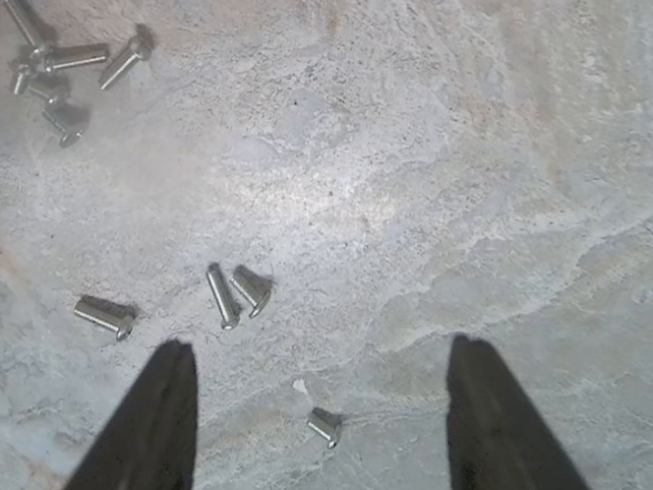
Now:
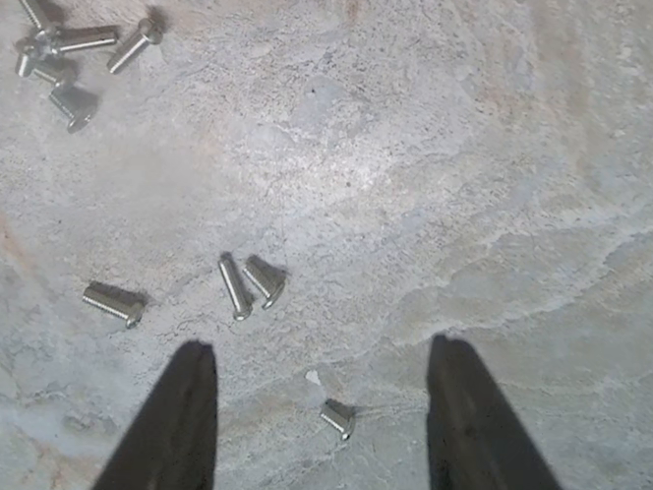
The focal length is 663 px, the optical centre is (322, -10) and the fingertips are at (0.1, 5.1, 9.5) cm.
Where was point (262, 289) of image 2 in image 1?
[249, 299]
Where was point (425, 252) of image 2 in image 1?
[406, 258]
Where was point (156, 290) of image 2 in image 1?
[146, 302]
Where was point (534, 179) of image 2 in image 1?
[508, 185]
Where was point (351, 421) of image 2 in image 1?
[337, 429]
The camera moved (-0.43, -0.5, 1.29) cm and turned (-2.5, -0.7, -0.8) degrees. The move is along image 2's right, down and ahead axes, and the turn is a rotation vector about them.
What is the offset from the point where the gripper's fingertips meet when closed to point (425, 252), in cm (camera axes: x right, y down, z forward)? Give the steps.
Match in image 1: (406, 258)
Lens distortion: small
Corrected for the turn = (406, 258) rotated by (2.5, 0.7, 0.8) degrees = (409, 226)
Shift in y = 226 - 252 = -26 px
Pixels from centre = 226 - (-10) = 236 px
Depth = (focal length * move down - pixels from centre * move ahead) / shift = (663 * (-0.5) - 236 * 1.29) / (-26) = (-331.5 - 304.44) / (-26) = -635.94 / (-26) = 24.5 cm
Right of the camera ~ 3.8 cm
Down from the camera ~ 9.0 cm
Offset = (right, down, depth) - fingertips = (3.8, 9.0, 24.5) - (0.1, 5.1, 9.5) = (3.7, 3.9, 15.0) cm
Between the fingers? no
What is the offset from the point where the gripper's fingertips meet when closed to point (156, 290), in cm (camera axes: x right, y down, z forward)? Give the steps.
Match in image 1: (146, 302)
Lens distortion: small
Corrected for the turn = (146, 302) rotated by (2.5, 0.7, 0.8) degrees = (154, 264)
Shift in y = 264 - 290 = -26 px
Pixels from centre = 264 - (-10) = 274 px
Depth = (focal length * move down - pixels from centre * move ahead) / shift = (663 * (-0.5) - 274 * 1.29) / (-26) = (-331.5 - 353.46) / (-26) = -684.96 / (-26) = 26.3 cm
Right of the camera ~ -6.5 cm
Down from the camera ~ 11.0 cm
Offset = (right, down, depth) - fingertips = (-6.5, 11.0, 26.3) - (0.1, 5.1, 9.5) = (-6.6, 5.9, 16.8) cm
Between the fingers? no
